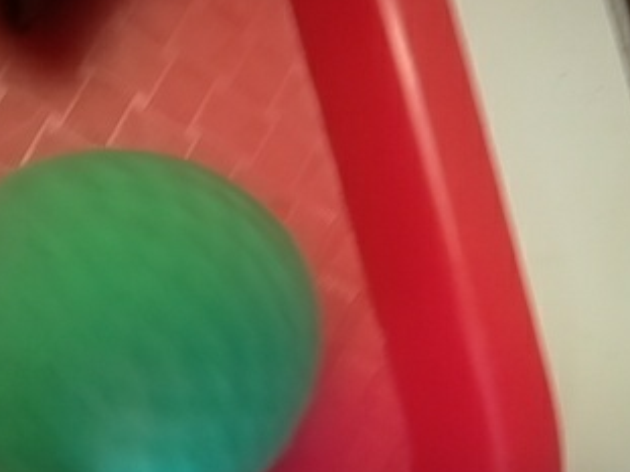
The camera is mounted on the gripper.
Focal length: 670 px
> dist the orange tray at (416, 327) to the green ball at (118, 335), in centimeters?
4.0 cm
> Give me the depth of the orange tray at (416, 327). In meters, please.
0.093 m
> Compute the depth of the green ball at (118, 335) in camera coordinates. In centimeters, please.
8.3 cm
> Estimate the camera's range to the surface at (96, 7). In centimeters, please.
9.5 cm
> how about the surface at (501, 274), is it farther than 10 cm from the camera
nope
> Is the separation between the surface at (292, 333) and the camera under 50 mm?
nope
